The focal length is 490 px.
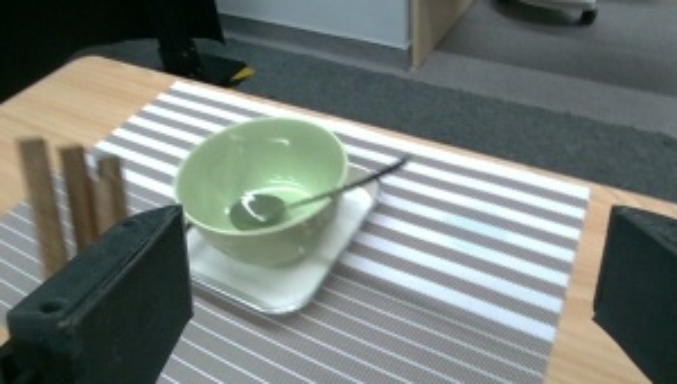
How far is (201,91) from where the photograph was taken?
1.809 ft

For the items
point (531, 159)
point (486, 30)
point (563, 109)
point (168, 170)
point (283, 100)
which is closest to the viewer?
point (168, 170)

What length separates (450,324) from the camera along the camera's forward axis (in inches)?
12.50

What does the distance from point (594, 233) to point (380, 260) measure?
16.0 centimetres

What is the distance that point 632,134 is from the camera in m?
1.292

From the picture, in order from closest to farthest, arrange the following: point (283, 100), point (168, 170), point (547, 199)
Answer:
point (547, 199) → point (168, 170) → point (283, 100)

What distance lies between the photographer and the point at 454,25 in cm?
182.0

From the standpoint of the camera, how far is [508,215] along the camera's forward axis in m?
0.377

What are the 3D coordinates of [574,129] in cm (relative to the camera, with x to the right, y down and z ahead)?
(65.0, -17.1, 133.2)

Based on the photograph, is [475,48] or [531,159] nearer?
[531,159]

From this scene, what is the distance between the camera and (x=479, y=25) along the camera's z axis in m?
1.796

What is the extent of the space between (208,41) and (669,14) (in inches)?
66.90

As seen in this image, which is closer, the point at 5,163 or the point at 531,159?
the point at 5,163

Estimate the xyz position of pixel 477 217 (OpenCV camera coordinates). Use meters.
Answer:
(0.108, 0.020, 0.379)

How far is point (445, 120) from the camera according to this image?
1.420 meters

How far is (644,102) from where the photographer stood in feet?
4.533

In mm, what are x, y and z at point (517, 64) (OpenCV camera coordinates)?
(586, -416, 1587)

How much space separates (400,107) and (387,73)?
0.663ft

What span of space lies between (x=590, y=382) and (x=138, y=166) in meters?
0.408

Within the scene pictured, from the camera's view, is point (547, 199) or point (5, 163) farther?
point (5, 163)

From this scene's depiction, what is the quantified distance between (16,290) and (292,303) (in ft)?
0.711

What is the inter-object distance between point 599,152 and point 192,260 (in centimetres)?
119.7

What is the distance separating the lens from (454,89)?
1532 mm
